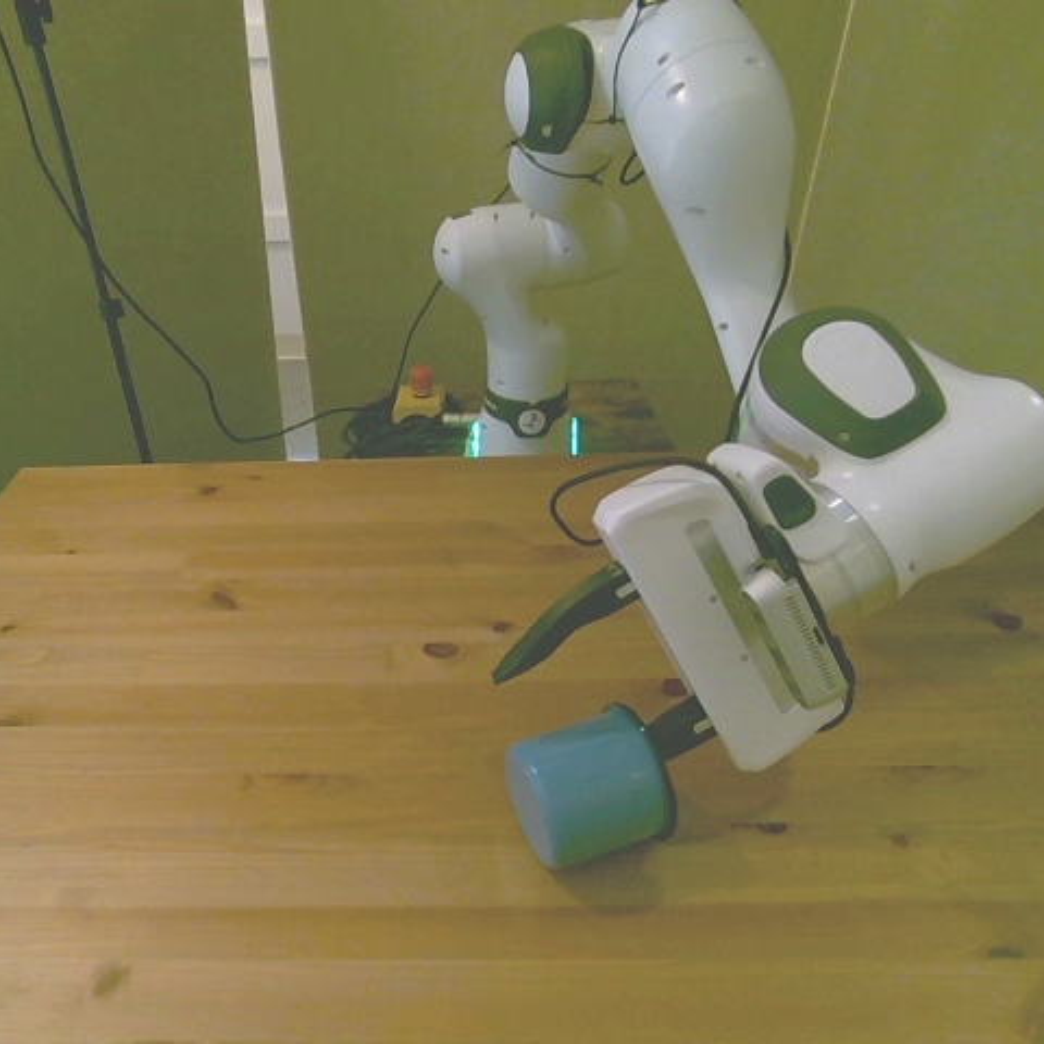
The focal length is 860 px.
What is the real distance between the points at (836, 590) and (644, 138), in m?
0.384
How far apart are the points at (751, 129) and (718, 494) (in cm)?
29.2
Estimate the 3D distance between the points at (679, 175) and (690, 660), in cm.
35.8
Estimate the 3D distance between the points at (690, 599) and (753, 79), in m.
0.377
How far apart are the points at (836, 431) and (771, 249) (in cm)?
22.2
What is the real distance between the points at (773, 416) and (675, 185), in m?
0.215
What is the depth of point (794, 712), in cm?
52.2
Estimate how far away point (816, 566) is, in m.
0.478
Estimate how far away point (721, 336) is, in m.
0.675
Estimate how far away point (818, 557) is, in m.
0.477
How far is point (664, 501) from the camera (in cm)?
48.2
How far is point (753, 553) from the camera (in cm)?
49.0
